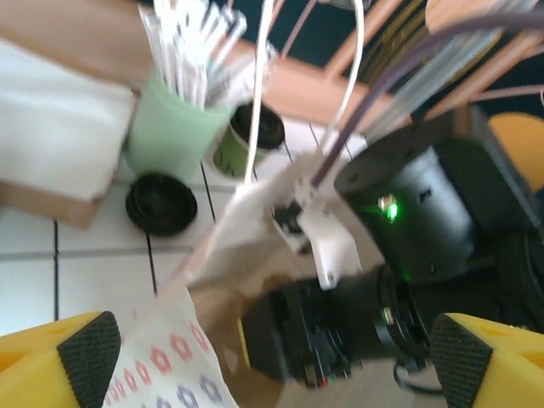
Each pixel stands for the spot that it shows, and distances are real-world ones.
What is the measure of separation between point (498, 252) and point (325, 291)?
109mm

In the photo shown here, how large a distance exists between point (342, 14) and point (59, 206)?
549mm

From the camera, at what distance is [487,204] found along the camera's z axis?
0.445 ft

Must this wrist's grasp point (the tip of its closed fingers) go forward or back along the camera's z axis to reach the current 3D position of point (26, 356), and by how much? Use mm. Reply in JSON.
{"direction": "back", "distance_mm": 25}

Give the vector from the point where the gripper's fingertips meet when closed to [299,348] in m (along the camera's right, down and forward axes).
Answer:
(0.016, 0.052, 0.108)

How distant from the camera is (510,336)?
7.5 cm

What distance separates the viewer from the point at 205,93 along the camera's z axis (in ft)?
1.157

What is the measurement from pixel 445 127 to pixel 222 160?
40.4 cm

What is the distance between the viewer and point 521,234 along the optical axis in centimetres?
13.4

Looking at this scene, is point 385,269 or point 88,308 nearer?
point 385,269

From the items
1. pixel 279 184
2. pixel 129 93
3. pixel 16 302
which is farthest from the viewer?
pixel 129 93

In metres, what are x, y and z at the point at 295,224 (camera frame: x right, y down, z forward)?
(0.018, 0.013, 0.240)

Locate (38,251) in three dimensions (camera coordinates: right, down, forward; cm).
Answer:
(-24.5, 4.8, 35.2)

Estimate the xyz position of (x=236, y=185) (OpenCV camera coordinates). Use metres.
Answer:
(-0.056, -0.033, 0.556)

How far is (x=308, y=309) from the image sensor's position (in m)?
0.208

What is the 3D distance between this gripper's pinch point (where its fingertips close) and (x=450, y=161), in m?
0.095

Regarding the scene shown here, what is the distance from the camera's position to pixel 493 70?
707mm

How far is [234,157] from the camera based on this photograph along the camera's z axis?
1.624 feet

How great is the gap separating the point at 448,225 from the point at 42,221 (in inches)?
15.76

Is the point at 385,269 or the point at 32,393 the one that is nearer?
the point at 32,393

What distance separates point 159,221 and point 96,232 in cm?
7.2

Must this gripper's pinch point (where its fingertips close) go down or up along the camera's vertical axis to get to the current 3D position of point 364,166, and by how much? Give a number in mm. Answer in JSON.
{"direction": "up", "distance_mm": 54}

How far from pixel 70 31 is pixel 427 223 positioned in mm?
553

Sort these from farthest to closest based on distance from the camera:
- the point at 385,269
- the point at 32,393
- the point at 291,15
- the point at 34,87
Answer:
the point at 291,15 → the point at 34,87 → the point at 385,269 → the point at 32,393

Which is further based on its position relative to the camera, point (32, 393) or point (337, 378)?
point (337, 378)

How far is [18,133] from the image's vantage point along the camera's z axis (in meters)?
0.364

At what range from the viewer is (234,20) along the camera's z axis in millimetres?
396
